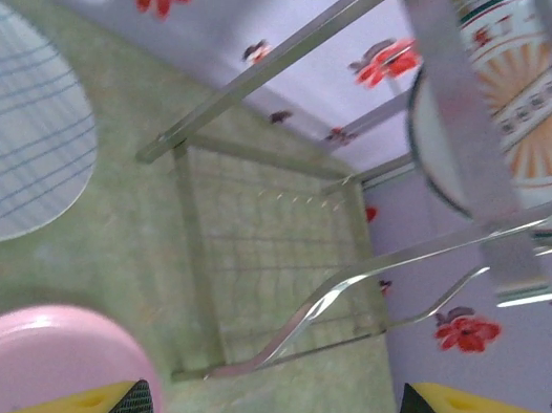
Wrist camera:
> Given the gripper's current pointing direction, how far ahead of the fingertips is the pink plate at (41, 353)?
197 millimetres
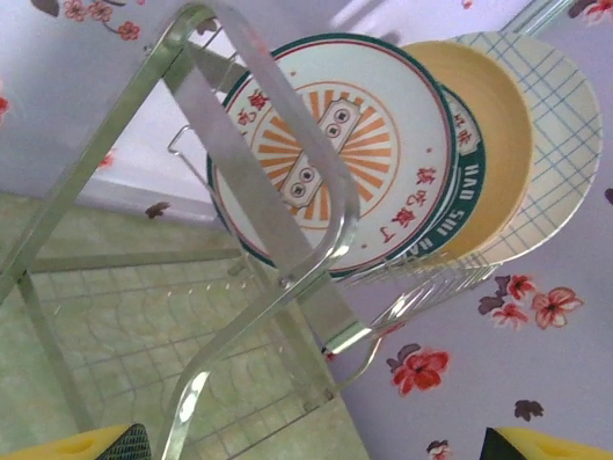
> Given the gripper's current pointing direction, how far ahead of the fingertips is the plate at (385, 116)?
278 millimetres
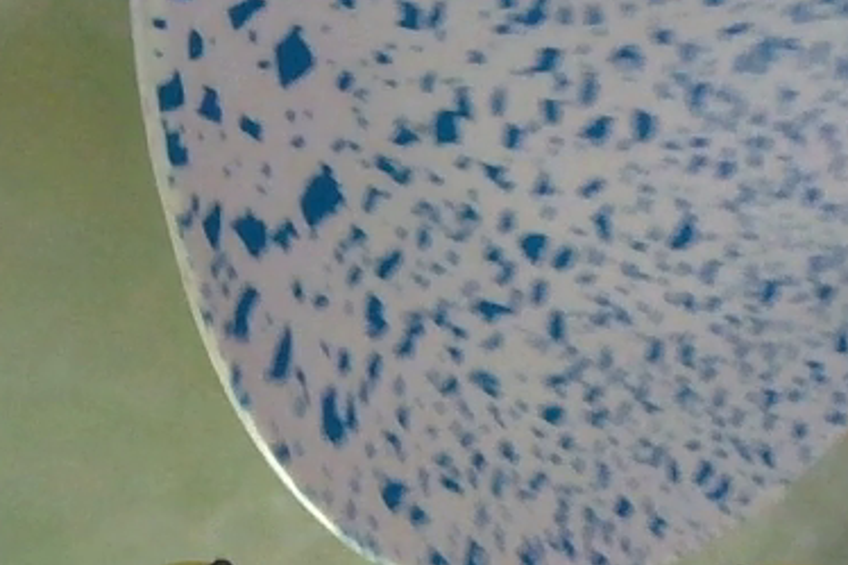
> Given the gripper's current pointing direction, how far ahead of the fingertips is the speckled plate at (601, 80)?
75 millimetres
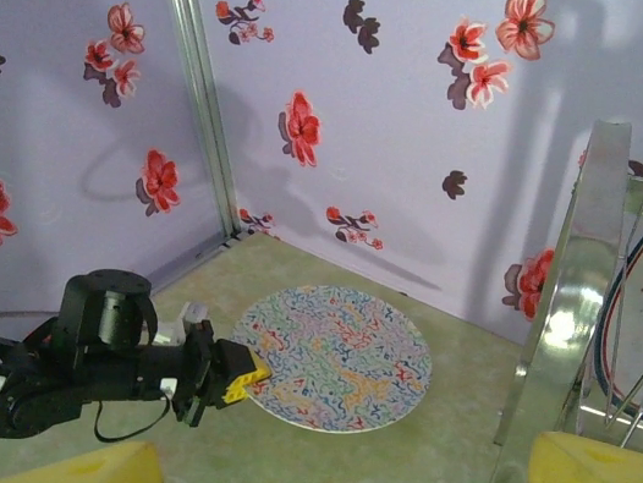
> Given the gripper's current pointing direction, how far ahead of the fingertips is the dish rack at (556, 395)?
99 millimetres
